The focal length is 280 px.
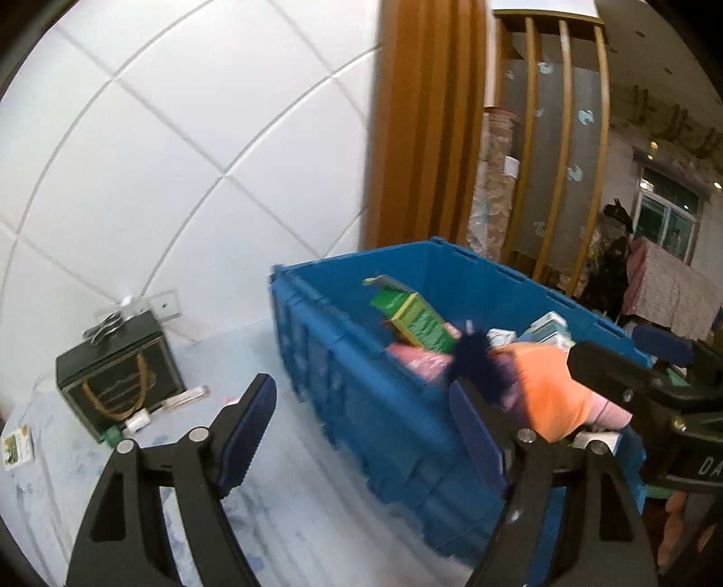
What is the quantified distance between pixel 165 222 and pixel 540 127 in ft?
5.33

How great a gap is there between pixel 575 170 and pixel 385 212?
1064mm

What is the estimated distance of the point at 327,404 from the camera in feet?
1.14

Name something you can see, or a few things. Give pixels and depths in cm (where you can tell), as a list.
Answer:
- blue crate [361,406]: 26.9 cm
- pale table [289,510]: 34.6 cm
- small card [17,446]
- black gift box [118,375]

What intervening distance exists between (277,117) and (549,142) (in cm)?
128.7

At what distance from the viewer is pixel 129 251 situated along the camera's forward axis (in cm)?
47.2

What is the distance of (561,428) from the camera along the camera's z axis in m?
0.18

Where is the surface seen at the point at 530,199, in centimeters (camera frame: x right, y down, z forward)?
(89.3, -55.3, 117.9)

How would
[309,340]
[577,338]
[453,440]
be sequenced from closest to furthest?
[453,440]
[309,340]
[577,338]

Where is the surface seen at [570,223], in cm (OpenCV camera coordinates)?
(105.0, -40.9, 105.2)

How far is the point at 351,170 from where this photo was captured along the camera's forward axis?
2.560 feet

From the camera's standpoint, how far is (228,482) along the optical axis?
6.3cm

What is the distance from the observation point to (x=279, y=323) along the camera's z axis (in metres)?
0.42

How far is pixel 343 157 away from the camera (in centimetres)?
74.0

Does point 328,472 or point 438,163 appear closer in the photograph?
point 328,472

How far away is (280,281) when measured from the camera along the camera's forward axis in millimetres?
397

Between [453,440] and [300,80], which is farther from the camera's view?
[300,80]

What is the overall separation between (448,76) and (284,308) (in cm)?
89.8
